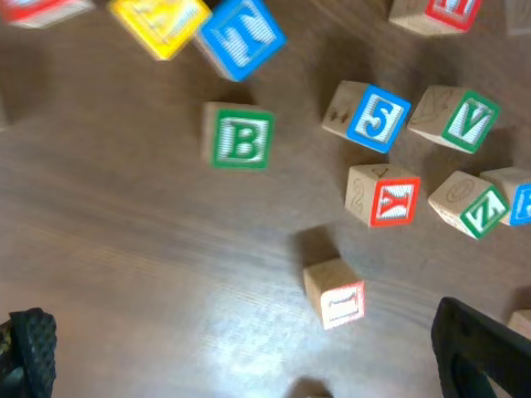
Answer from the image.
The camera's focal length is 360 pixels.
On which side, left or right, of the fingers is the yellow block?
left
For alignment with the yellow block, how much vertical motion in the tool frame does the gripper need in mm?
up by 73 millimetres
